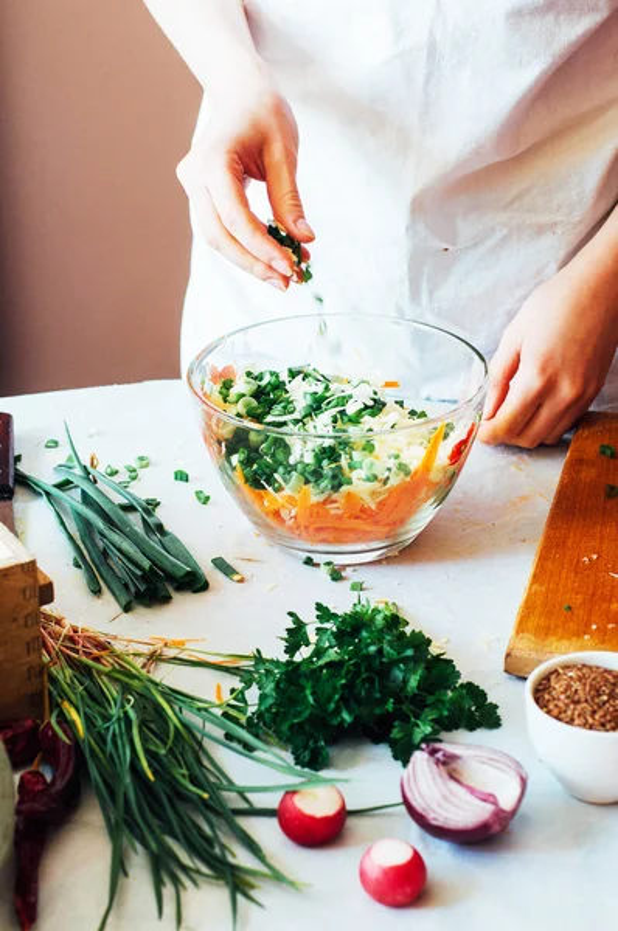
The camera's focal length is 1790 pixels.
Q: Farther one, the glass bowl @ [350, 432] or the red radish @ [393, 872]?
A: The glass bowl.
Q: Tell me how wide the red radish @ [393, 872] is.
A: 38 mm.
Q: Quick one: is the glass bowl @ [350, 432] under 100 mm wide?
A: No.
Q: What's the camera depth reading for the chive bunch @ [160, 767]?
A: 1069 mm.
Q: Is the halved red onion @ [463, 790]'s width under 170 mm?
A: Yes.
